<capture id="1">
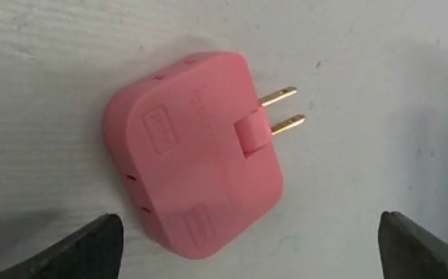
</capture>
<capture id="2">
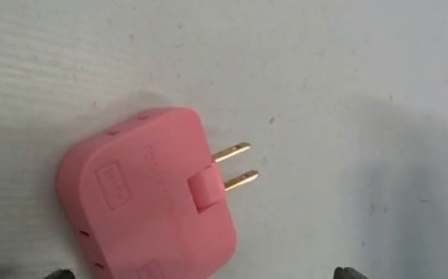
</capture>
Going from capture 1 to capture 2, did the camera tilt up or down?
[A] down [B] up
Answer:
[B]
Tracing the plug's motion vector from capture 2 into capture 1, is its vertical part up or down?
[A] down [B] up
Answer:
[B]
